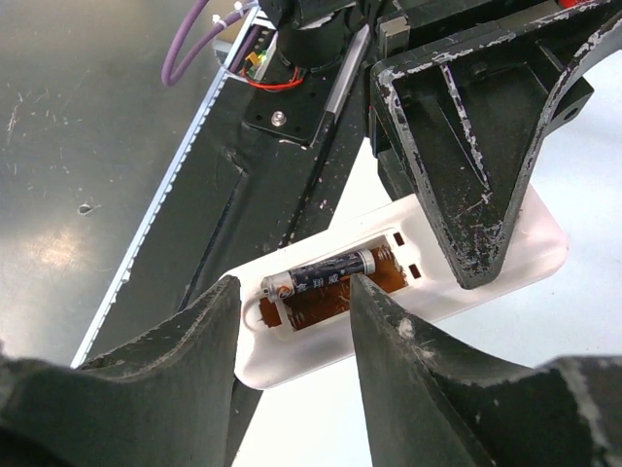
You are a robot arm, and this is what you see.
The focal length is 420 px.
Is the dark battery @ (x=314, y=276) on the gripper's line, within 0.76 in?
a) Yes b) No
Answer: a) Yes
